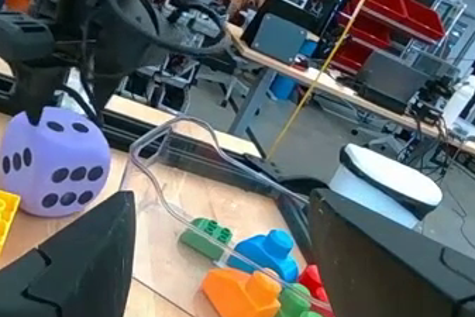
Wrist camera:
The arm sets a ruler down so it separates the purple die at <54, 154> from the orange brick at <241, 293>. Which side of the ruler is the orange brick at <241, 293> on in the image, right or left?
right
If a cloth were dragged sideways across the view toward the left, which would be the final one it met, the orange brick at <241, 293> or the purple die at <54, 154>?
the purple die
